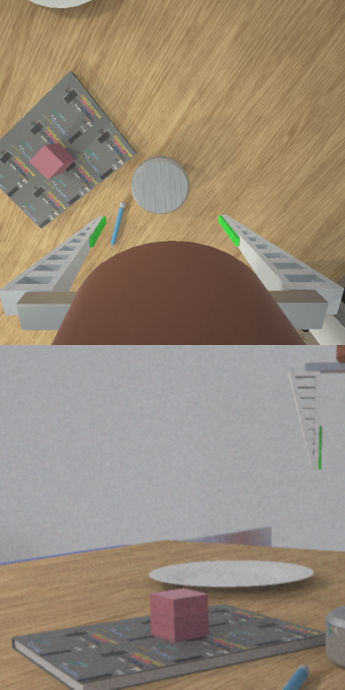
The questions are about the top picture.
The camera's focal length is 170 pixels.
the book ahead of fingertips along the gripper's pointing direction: 132mm.
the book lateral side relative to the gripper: Left.
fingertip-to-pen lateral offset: Left 68mm.
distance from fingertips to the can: 103mm.
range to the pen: 286mm.
